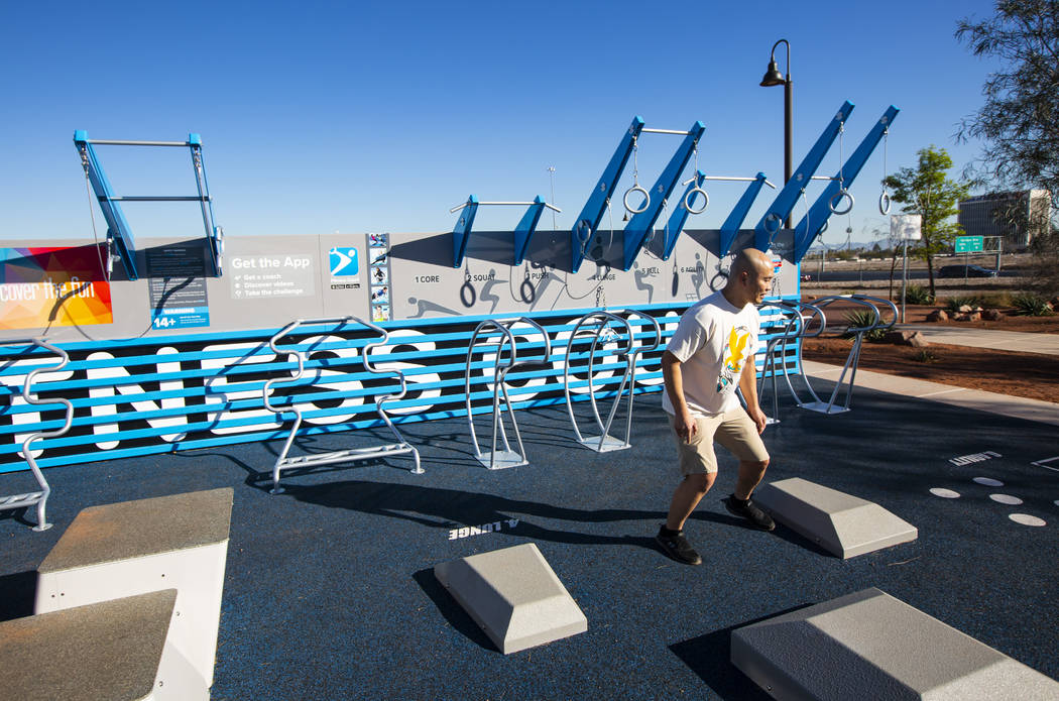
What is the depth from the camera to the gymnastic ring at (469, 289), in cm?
702.7
